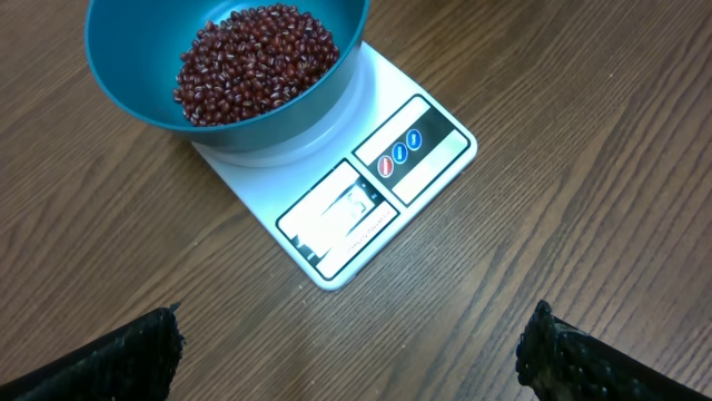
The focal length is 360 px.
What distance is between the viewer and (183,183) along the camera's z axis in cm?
28.7

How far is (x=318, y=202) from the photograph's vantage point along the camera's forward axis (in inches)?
9.85

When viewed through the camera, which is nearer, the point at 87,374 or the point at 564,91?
the point at 87,374

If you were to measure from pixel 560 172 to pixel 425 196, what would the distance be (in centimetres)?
10.3

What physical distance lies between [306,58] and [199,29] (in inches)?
3.81

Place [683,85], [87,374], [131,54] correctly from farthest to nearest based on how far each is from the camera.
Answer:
[683,85] > [131,54] > [87,374]

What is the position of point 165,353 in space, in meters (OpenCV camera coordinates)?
(-0.048, 0.038, 0.089)

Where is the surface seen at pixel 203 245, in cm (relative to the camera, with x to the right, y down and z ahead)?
(-11.5, 3.3, 27.0)

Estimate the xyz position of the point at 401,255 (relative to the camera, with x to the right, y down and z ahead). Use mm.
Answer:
(31, 38, 254)

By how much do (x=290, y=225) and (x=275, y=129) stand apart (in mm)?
73

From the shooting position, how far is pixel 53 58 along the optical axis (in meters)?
0.340

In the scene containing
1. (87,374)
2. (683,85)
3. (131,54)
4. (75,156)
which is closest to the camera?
(87,374)

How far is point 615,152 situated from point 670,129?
45 millimetres

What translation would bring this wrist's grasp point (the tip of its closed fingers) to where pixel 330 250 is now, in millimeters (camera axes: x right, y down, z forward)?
(-17, -1, 148)

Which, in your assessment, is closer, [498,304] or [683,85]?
[498,304]

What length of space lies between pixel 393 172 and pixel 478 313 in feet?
0.363

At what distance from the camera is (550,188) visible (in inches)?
10.17

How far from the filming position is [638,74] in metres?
0.279

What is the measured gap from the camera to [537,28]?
0.983 feet

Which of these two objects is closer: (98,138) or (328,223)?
(328,223)

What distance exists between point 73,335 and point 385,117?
275mm

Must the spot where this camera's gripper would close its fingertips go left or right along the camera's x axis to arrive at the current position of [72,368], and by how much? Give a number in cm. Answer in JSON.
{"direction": "left", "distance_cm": 4.9}

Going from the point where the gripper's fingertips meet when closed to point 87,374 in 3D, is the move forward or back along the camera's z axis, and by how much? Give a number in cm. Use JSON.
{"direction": "back", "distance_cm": 3.0}

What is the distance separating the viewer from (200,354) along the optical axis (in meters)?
0.246

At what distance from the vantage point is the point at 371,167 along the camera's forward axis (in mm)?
255

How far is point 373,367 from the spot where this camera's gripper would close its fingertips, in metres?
0.158

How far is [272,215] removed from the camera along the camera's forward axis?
24.9 centimetres
